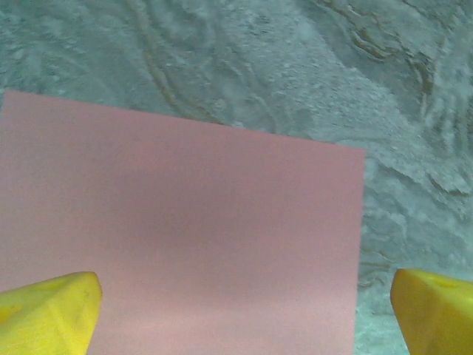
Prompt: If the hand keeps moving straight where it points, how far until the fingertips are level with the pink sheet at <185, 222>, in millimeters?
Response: around 57 mm

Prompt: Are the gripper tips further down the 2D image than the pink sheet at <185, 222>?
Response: yes

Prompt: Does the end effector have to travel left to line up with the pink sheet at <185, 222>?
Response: yes

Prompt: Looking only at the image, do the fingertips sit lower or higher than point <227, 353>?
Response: higher

